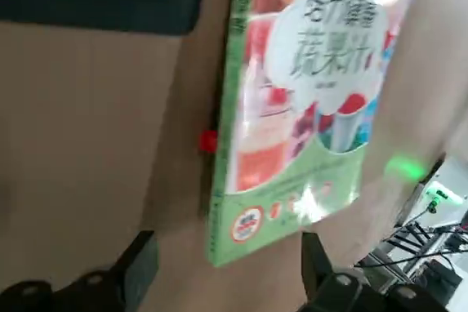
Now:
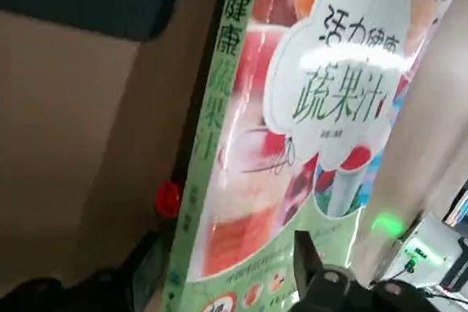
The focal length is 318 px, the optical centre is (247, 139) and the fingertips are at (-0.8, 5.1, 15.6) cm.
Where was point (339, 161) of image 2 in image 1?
[336, 106]
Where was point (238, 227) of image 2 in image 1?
[259, 157]
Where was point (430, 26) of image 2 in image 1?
out of view
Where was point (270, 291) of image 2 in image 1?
[288, 209]
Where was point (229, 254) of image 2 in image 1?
[253, 176]
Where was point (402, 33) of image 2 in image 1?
out of view
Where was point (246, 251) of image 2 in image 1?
[266, 175]
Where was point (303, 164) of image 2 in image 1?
[304, 110]
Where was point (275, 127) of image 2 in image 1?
[277, 83]
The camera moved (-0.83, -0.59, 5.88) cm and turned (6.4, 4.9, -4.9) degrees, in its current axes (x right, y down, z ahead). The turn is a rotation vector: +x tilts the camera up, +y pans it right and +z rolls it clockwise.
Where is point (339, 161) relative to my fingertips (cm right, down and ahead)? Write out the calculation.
Match in image 1: (336, 106)
Lens distortion: small
With the camera's turn undone = (336, 106) rotated by (-6.4, -4.9, 4.9) degrees = (308, 148)
Shift in x = 308 − 339 = -31 px
Pixels from centre = 308 − 247 = 61 px
Depth = (focal length × move right − pixels from centre × move ahead) ÷ shift = (318 × (-0.83) − 61 × 5.88) ÷ (-31) = (-263.94 − 358.68) ÷ (-31) = -622.62 ÷ (-31) = 20.1 cm
Right of the camera = (x − centre x) × depth ÷ focal length = (339 − 247) × 20.1 ÷ 318 = 5.8 cm
Down from the camera = (y − centre y) × depth ÷ focal length = (161 − 139) × 20.1 ÷ 318 = 1.4 cm
From the fingertips = (right, down, depth) − fingertips = (5.8, 1.4, 20.1) − (-0.8, 5.1, 15.6) = (6.6, -3.7, 4.5) cm
Between the fingers? no
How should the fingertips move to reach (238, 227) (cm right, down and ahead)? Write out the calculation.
Match in image 1: (259, 157)
Lens distortion: small
With the camera's turn undone = (259, 157) rotated by (-6.4, -4.9, 4.9) degrees = (229, 193)
Shift in y = 193 − 227 = -34 px
Pixels from centre = 193 − 139 = 54 px
Depth = (focal length × move down − pixels from centre × move ahead) ÷ shift = (318 × (-0.59) − 54 × 5.88) ÷ (-34) = (-187.62 − 317.52) ÷ (-34) = -505.14 ÷ (-34) = 14.9 cm
Right of the camera = (x − centre x) × depth ÷ focal length = (238 − 247) × 14.9 ÷ 318 = -0.4 cm
Down from the camera = (y − centre y) × depth ÷ focal length = (227 − 139) × 14.9 ÷ 318 = 4.1 cm
From the fingertips = (right, down, depth) − fingertips = (-0.4, 4.1, 14.9) − (-0.8, 5.1, 15.6) = (0.4, -1.0, -0.7) cm
Between the fingers? maybe
